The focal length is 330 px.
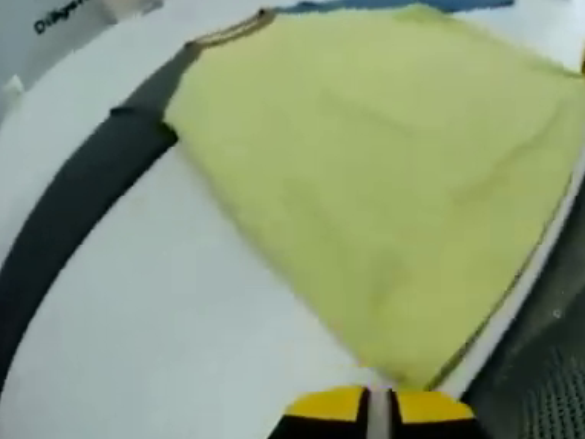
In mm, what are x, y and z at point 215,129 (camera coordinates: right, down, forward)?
(-62, -69, 243)

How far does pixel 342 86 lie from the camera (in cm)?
25.0

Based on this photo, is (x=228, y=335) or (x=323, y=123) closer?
(x=228, y=335)

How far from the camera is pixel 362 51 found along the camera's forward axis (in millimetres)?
289

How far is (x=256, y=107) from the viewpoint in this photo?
25.0 centimetres

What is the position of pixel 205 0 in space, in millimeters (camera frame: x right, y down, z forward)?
(-236, -503, 617)

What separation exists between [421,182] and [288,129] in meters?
0.102

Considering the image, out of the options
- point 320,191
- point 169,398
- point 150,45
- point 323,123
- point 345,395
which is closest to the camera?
point 345,395

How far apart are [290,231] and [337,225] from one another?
2.5cm

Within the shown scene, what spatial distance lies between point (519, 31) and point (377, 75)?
283 millimetres

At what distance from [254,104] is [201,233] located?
0.120 meters

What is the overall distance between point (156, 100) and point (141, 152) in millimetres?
85

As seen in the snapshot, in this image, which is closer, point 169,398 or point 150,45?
point 169,398

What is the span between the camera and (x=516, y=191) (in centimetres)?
16.0

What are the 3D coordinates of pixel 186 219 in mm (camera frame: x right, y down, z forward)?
(-68, -1, 198)

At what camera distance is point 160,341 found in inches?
6.05

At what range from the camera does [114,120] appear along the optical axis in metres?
0.312

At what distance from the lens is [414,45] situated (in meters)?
0.289

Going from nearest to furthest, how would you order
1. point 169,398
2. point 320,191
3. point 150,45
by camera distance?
point 169,398
point 320,191
point 150,45

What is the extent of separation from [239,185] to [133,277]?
0.087m

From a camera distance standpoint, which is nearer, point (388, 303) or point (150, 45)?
point (388, 303)

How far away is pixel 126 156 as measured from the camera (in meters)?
0.256

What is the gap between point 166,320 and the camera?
0.160 metres
